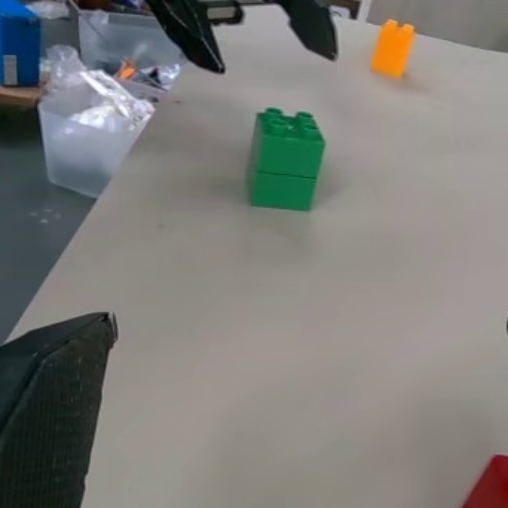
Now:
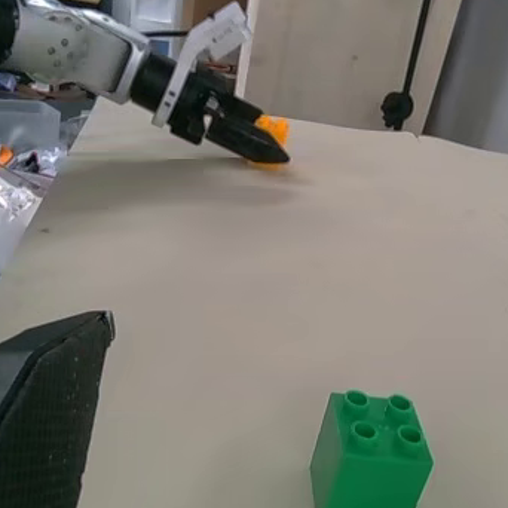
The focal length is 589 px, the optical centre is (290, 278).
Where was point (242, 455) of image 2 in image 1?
[343, 305]
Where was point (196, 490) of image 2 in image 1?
[299, 325]
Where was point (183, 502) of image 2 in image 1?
[287, 332]
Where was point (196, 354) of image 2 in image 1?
[307, 221]
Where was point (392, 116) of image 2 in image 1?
out of view
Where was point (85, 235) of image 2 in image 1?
[211, 114]
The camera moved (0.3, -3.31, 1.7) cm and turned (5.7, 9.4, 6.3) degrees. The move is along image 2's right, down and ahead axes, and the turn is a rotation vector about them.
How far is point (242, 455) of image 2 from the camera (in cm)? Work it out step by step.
Same point in image 1: (343, 305)
Lens distortion: small
Without the rotation = (343, 305) rotated by (-5.7, -9.4, -6.3) degrees = (252, 363)
Disparity in y = 363 − 455 = -92 px
Pixels from centre = 363 − 278 = 85 px
Depth = (focal length × move down − pixels from centre × move ahead) / disparity = (589 × (-3.31) − 85 × 1.7) / (-92) = (-1949.59 − 144.5) / (-92) = -2094.09 / (-92) = 22.8 cm
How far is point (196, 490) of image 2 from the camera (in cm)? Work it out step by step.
Same point in image 1: (299, 325)
Lens distortion: small
Without the rotation = (299, 325) rotated by (-5.7, -9.4, -6.3) degrees = (210, 390)
Disparity in y = 390 − 490 = -100 px
Pixels from centre = 390 − 278 = 112 px
Depth = (focal length × move down − pixels from centre × move ahead) / disparity = (589 × (-3.31) − 112 × 1.7) / (-100) = (-1949.59 − 190.4) / (-100) = -2139.99 / (-100) = 21.4 cm
